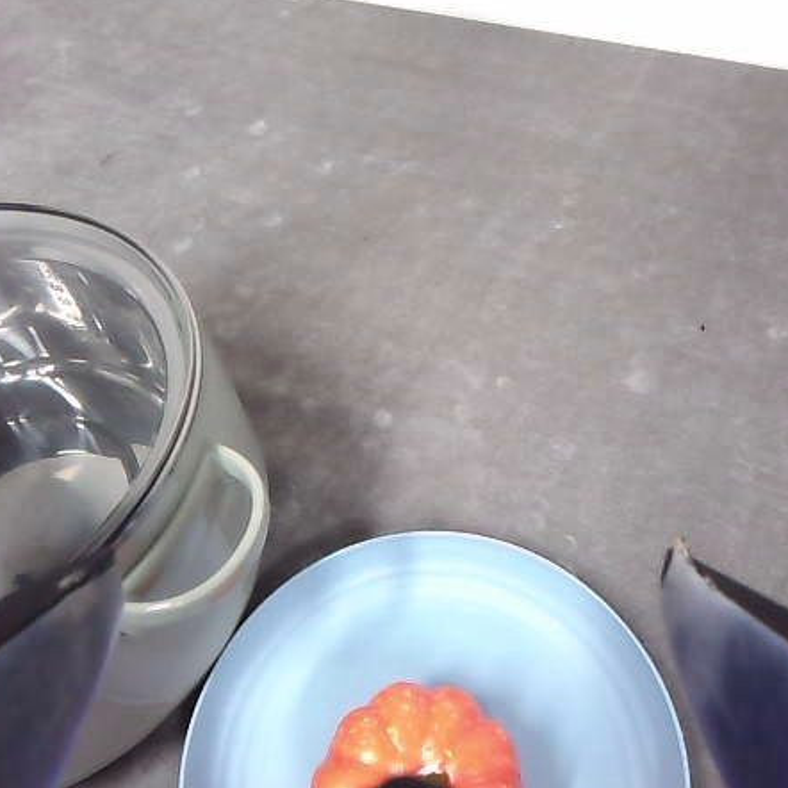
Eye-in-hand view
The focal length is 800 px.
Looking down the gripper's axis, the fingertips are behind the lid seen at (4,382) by 27.4 cm.
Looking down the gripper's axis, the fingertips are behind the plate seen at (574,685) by 16.8 cm.
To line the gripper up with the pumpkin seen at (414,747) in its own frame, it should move 0.8 cm right and 14.4 cm down.
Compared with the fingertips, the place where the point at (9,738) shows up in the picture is lower.
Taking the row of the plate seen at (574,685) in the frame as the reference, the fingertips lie above it.
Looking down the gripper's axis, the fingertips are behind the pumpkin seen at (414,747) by 11.1 cm.
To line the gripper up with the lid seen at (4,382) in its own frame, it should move 19.6 cm left and 6.1 cm down.
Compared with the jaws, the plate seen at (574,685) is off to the right.
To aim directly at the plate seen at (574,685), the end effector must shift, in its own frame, down.
